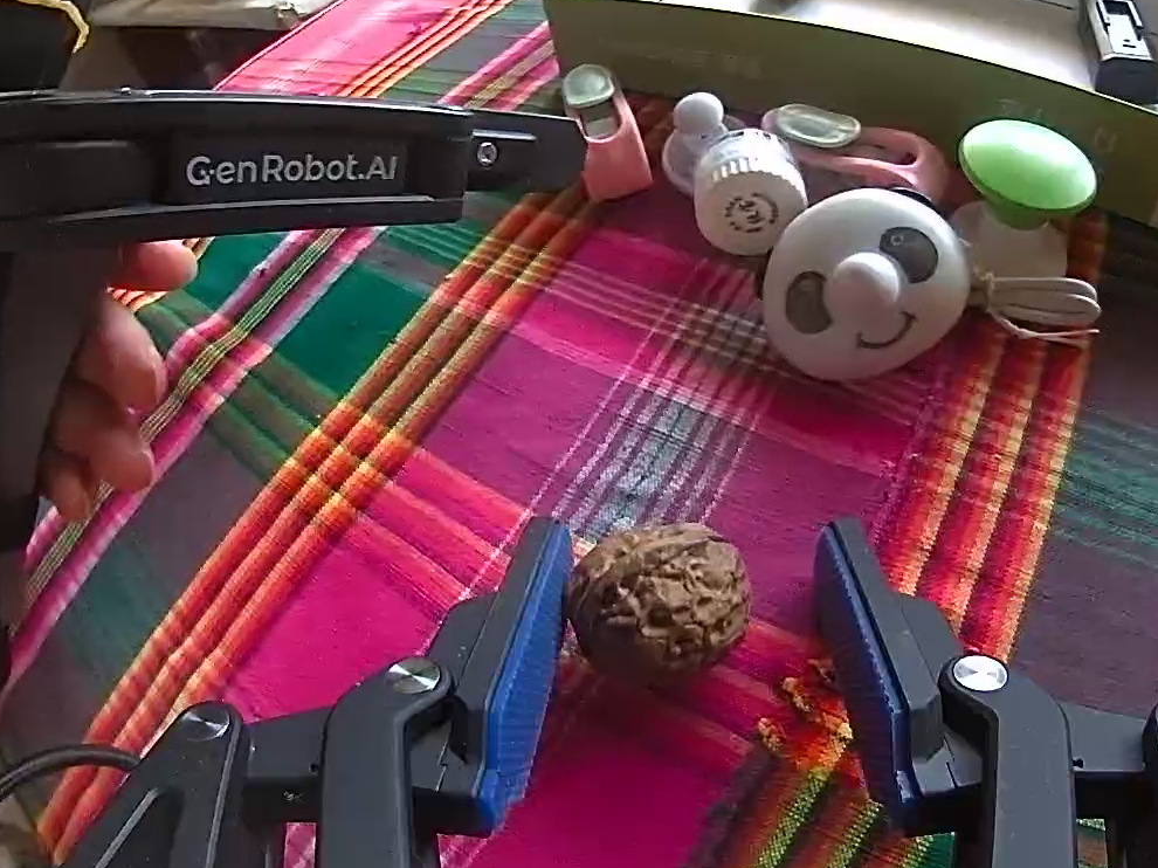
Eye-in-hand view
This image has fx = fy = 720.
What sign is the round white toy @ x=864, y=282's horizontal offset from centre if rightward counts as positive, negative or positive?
positive
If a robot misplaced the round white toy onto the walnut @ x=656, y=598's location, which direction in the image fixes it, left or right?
right
